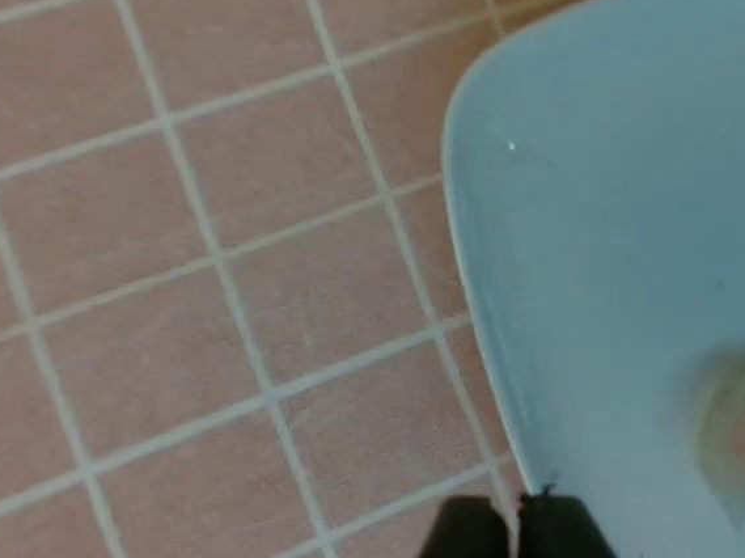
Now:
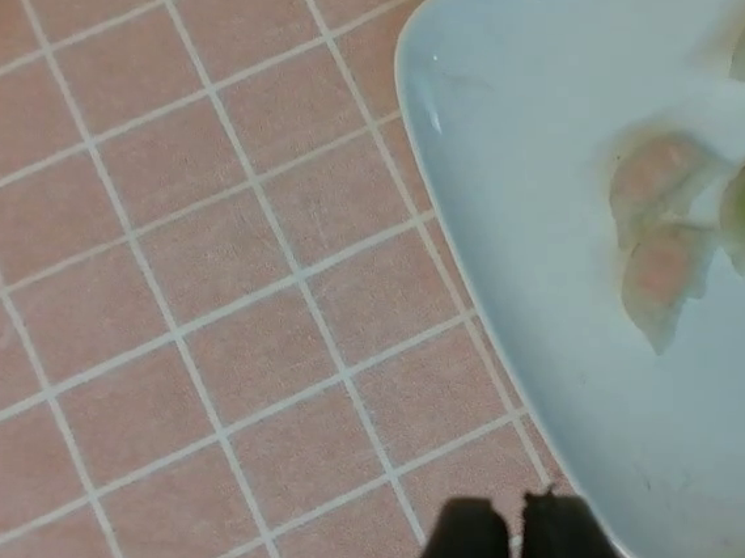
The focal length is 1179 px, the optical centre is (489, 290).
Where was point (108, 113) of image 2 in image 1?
[12, 140]
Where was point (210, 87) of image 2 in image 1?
[165, 117]
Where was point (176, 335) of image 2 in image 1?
[86, 475]
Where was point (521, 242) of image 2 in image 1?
[577, 377]
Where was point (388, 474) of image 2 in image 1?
out of view
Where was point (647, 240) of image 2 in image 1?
[740, 389]
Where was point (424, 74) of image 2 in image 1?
[473, 141]
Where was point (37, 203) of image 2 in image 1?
out of view
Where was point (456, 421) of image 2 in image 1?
out of view
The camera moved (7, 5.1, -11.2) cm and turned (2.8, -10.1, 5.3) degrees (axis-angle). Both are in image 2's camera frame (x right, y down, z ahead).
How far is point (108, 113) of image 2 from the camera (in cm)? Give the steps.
Match in image 1: (12, 140)
Lens distortion: small
With the camera's turn undone = (12, 140) rotated by (-2.8, 10.1, -5.3) degrees = (233, 237)
Disparity in x = 233 - 108 = 125 px
Pixels from centre = 233 - 489 = -256 px
Depth = (focal length × move right - pixels from centre × move ahead) / disparity = (1179 × 7 - (-256) × (-11.2)) / 125 = (8253 - 2867.2) / 125 = 5385.8 / 125 = 43.1 cm
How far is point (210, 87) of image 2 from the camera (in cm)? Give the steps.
Match in image 1: (165, 117)
Lens distortion: small
With the camera's turn undone = (165, 117) rotated by (-2.8, 10.1, -5.3) degrees = (370, 200)
Disparity in x = 370 - 210 = 160 px
Pixels from centre = 370 - 489 = -119 px
Depth = (focal length × move right - pixels from centre × move ahead) / disparity = (1179 × 7 - (-119) × (-11.2)) / 160 = (8253 - 1332.8) / 160 = 6920.2 / 160 = 43.3 cm
